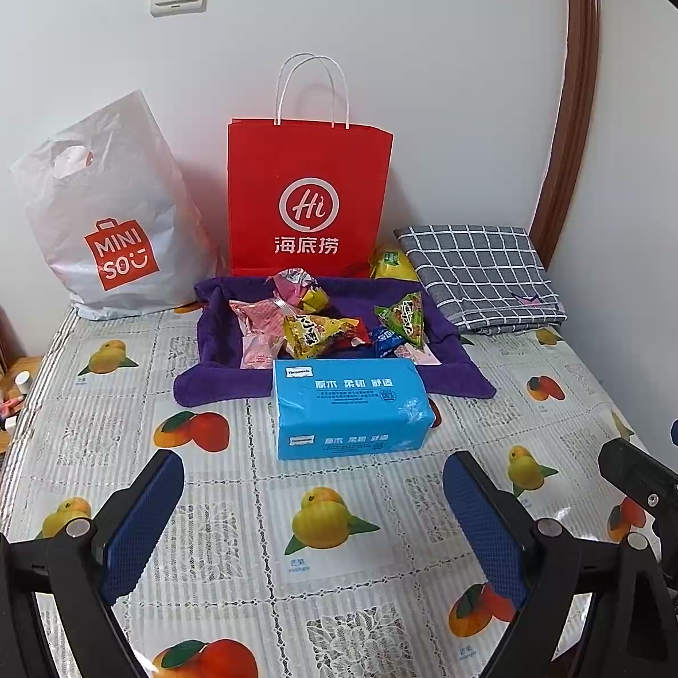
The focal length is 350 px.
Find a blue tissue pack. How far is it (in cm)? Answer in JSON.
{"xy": [334, 405], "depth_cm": 32.3}
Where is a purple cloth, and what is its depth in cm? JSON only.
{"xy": [215, 380], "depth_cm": 37.3}
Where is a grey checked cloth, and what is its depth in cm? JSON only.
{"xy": [486, 279], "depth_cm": 59.3}
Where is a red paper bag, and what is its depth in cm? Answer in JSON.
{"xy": [305, 183], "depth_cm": 43.9}
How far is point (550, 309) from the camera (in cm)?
58.3
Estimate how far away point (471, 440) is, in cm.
37.5
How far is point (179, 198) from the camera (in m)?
0.411
